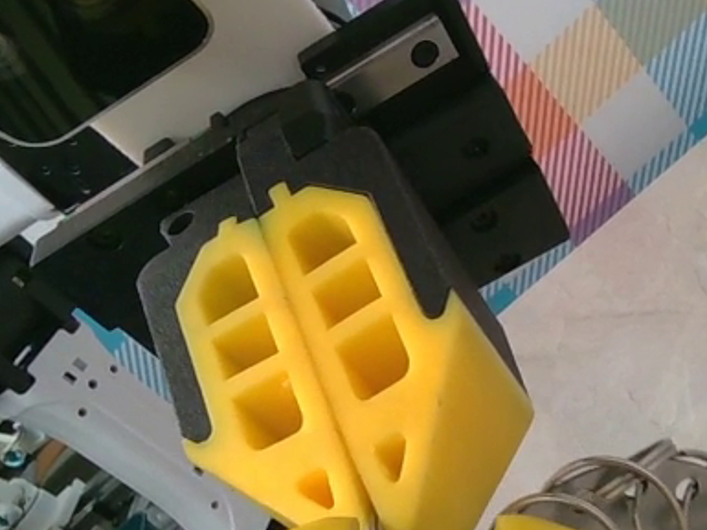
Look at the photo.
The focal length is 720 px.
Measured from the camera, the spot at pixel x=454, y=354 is 10.5 cm away.
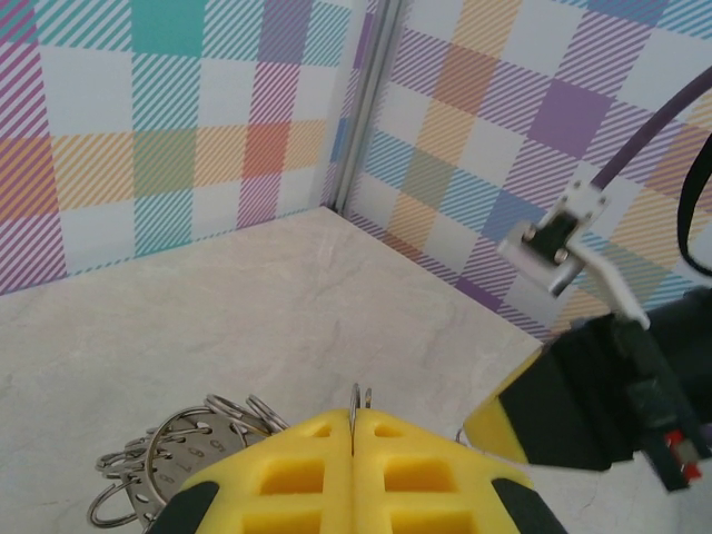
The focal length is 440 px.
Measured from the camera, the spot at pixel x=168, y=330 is 49.3 cm away.
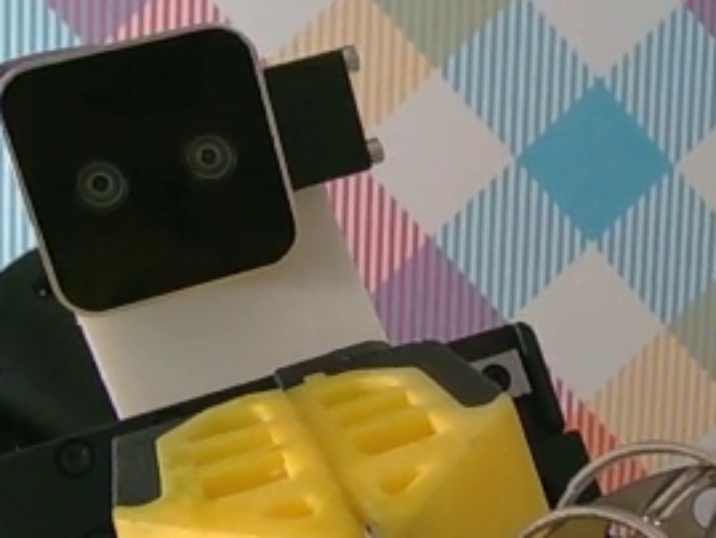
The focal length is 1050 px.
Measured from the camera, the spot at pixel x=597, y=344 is 79.0 cm away.
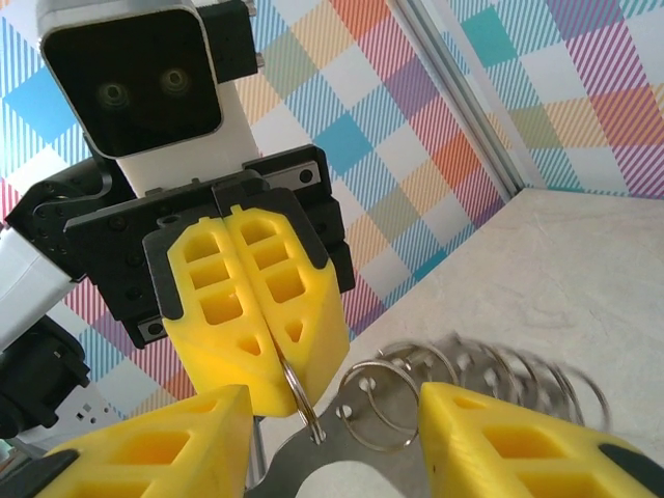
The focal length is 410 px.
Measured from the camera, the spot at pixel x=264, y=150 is 73.8 cm away.
